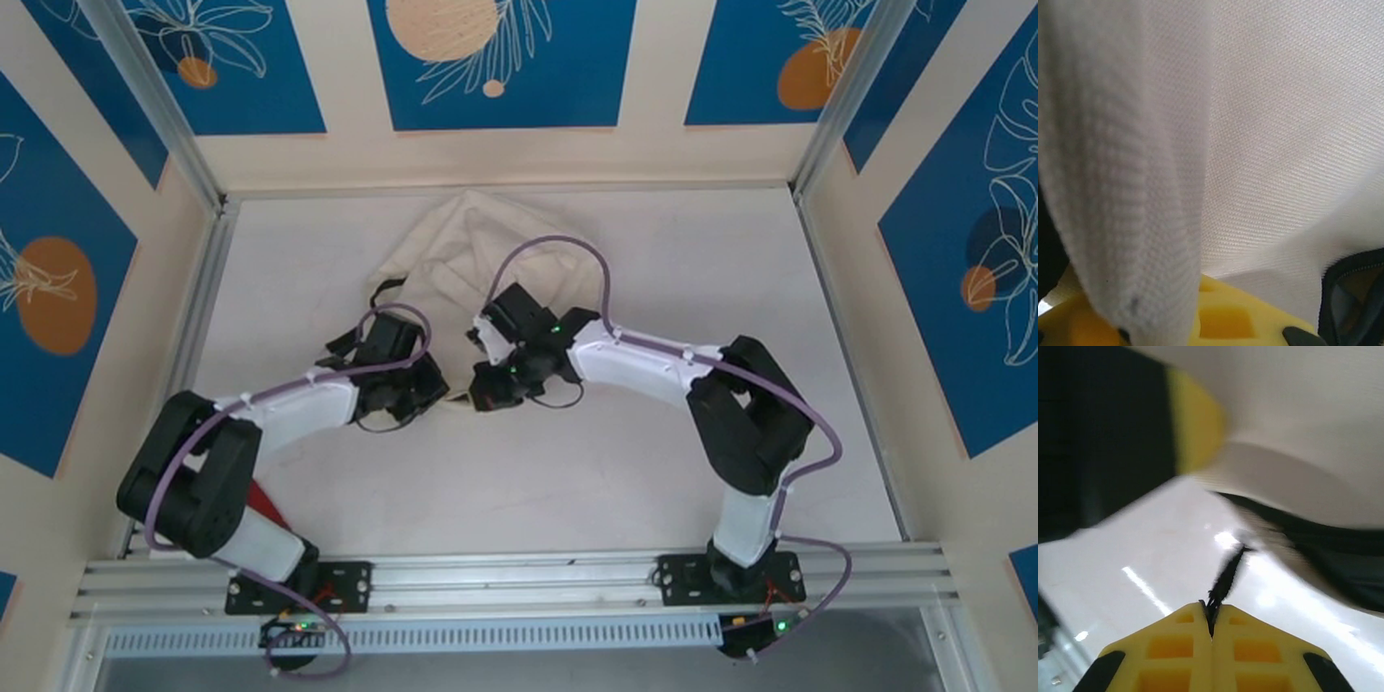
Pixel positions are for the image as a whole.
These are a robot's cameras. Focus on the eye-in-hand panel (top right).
Along the gripper's own axes, the cream backpack fabric at pixel (x=1250, y=116) is offset from the fingertips by 2.4 centimeters to the right, 3.6 centimeters up and 2.8 centimeters forward.
To reach the black zip at pixel (x=1335, y=274), the hand has to go right.
The fingertips would draw even with the black zip at pixel (x=1335, y=274) after a forward move of 3.7 centimeters.
